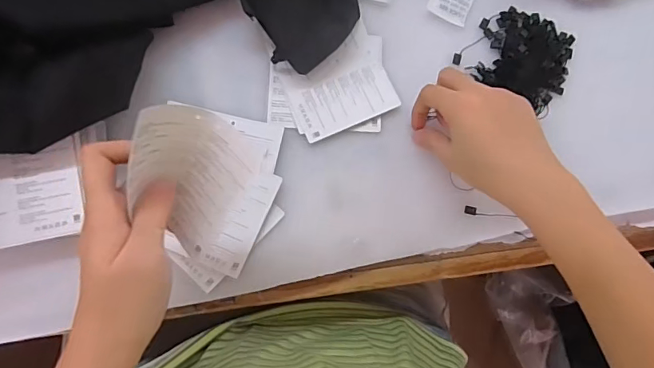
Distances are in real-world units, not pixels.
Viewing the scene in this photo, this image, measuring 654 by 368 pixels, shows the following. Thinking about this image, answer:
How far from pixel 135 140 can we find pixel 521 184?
0.251 m

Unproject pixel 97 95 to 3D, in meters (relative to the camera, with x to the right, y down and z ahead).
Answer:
(-0.167, -0.065, 0.361)

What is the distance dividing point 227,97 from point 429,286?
30.2 cm

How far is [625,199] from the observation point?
434 millimetres

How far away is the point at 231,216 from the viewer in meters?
0.394

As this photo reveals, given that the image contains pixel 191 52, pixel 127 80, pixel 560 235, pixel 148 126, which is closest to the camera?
pixel 148 126

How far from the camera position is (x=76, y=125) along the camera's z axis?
36.8cm

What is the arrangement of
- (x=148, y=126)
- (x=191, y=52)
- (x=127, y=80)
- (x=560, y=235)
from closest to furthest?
(x=148, y=126)
(x=560, y=235)
(x=127, y=80)
(x=191, y=52)

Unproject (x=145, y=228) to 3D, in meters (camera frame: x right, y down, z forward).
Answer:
(-0.101, 0.025, 0.281)

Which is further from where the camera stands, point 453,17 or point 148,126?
point 453,17

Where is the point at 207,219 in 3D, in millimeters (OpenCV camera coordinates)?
(-76, 23, 318)

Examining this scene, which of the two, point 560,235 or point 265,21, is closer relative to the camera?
point 560,235

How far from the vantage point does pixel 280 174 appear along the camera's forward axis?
41.0 cm

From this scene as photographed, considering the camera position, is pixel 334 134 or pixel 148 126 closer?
pixel 148 126

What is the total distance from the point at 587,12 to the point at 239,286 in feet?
1.369

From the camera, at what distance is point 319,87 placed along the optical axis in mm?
422

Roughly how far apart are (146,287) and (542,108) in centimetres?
35.4

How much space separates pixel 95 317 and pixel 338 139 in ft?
0.757

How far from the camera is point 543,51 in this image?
0.429 meters

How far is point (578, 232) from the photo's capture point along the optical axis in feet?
1.056

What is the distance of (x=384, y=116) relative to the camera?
42.3cm

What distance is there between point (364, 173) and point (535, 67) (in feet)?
0.617

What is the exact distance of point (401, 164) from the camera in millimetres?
423
